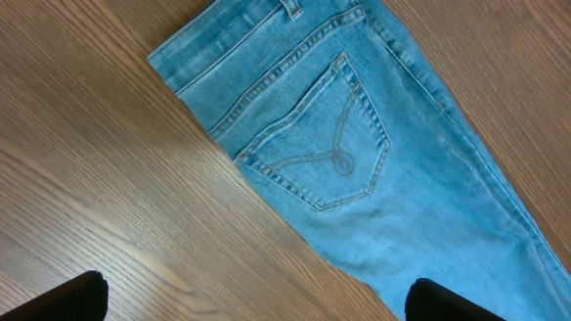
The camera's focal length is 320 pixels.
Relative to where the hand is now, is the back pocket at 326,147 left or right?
Right, that's it.
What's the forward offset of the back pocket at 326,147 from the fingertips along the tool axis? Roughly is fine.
The back pocket at 326,147 is 0.23 m ahead.
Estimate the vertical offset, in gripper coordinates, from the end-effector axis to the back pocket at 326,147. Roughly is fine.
It's 0.04 m down in the gripper's frame.
